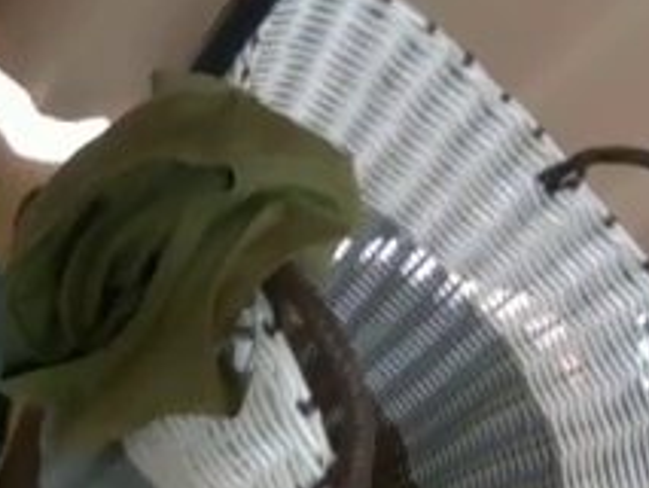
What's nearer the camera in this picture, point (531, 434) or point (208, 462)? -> Point (208, 462).
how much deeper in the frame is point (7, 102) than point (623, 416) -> Approximately 255 mm.
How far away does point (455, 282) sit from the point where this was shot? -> Approximately 782 mm.
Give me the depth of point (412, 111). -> Approximately 721 mm.
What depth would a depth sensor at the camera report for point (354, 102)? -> Approximately 725 mm.
